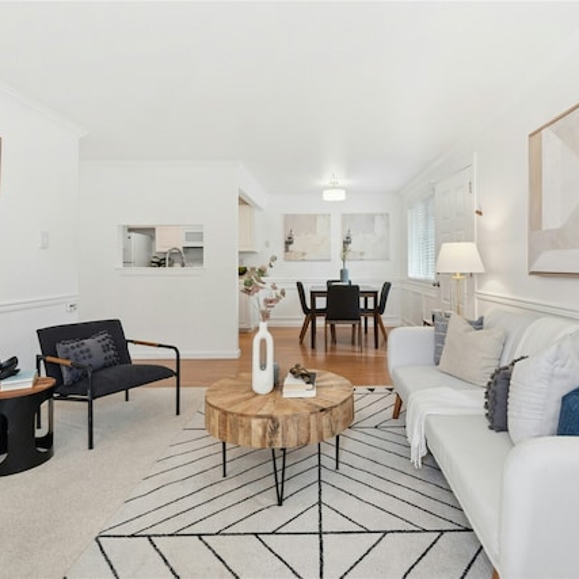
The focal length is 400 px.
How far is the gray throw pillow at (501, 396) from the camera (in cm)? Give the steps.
Edges: (517, 358), (496, 432)
Actual span ≈ 34.6 cm
Span in the image = √((517 - 496)² + (432 - 358)²) = 77 px
Distance = focal length × actual span / span in the image = 400 × 34.6 / 77 = 179.7 cm
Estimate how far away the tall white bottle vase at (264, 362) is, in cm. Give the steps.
Edges: (262, 320), (262, 394)
Actual span ≈ 40.4 cm
Span in the image = 394 - 320 = 74 px
Distance = focal length × actual span / span in the image = 400 × 40.4 / 74 = 218.4 cm
